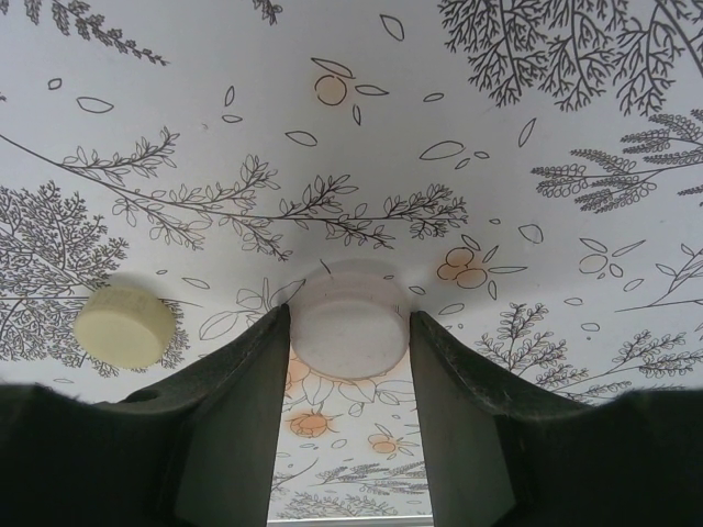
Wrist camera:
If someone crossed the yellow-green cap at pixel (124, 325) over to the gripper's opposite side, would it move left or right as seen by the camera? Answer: Right
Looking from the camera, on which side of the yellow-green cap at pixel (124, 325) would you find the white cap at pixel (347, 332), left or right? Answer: Right
